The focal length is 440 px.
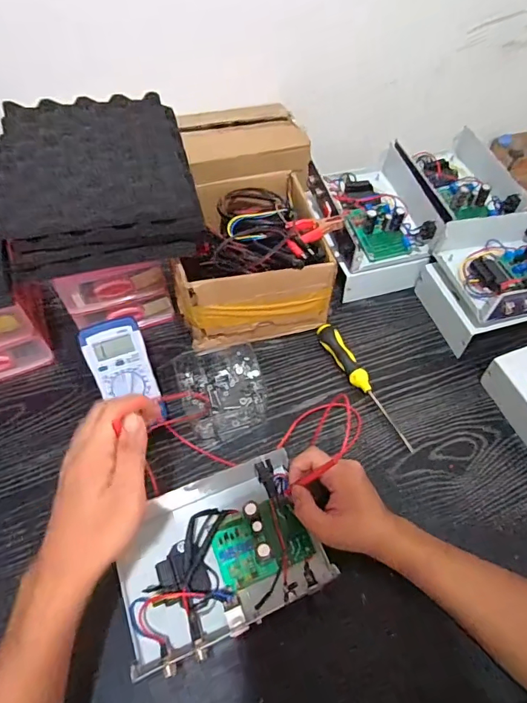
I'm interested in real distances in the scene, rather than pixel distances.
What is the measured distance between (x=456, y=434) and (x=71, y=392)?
525 millimetres

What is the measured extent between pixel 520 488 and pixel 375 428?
0.629ft

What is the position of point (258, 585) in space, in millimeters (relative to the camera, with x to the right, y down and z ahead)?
(-3, 243, 458)

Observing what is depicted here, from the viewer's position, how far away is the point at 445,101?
1.478m

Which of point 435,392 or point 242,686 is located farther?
point 435,392

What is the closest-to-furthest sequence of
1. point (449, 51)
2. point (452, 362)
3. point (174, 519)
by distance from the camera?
1. point (174, 519)
2. point (452, 362)
3. point (449, 51)

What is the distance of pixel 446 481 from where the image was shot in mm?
534

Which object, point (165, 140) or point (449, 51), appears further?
point (449, 51)

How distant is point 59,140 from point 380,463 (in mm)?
557

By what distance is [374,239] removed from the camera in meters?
0.671

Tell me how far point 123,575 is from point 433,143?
5.591 ft

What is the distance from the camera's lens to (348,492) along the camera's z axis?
1.479ft

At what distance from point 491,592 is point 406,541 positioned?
9.2 centimetres

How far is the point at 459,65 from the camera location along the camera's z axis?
138.3 centimetres

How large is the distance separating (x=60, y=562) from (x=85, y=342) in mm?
275

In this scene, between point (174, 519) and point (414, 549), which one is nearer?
point (414, 549)

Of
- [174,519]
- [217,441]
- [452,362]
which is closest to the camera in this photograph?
[174,519]

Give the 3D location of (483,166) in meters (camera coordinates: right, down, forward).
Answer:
(0.386, -0.322, 0.744)

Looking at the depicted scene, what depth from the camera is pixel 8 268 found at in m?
0.511

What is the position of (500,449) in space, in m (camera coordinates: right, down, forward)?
(0.313, 0.129, 0.553)

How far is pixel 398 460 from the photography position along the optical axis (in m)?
0.546

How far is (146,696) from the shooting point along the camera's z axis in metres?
0.431

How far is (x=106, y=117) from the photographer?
594mm
